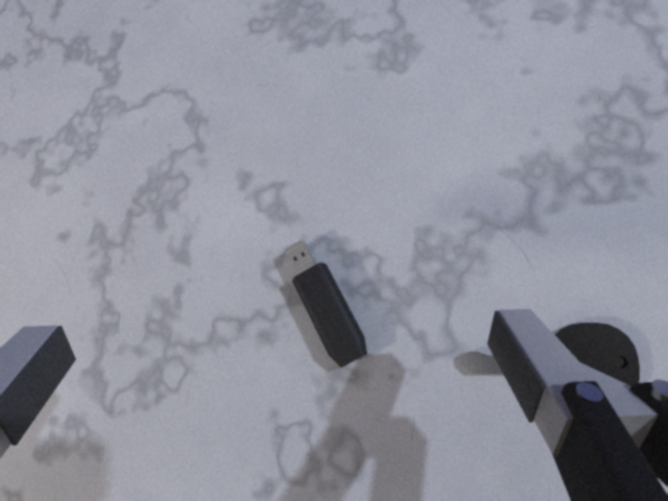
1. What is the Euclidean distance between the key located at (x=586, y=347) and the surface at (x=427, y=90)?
4.4 inches
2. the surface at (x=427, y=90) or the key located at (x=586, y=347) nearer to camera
The key located at (x=586, y=347)
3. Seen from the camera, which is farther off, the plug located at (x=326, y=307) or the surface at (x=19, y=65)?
The surface at (x=19, y=65)
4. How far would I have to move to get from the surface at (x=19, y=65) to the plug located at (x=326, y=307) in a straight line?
8.9 inches
